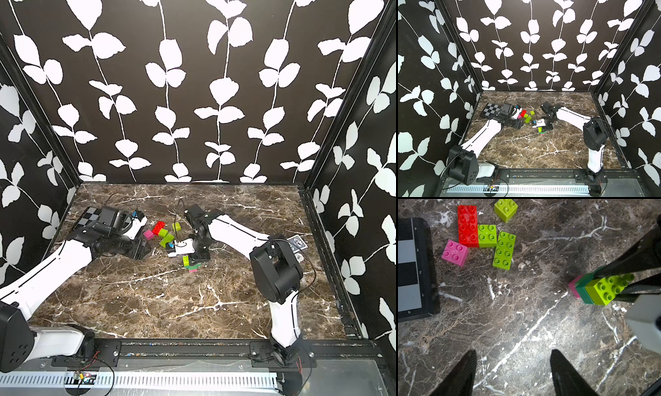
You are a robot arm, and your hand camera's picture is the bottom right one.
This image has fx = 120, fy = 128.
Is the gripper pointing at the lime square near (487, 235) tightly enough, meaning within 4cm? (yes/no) no
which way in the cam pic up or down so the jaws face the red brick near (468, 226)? up
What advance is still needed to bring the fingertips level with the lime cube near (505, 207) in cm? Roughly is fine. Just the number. 19
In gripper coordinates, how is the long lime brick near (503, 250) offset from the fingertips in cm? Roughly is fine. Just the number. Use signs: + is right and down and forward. -1, -4, +17
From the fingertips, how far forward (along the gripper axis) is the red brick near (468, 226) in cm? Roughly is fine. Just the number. 17
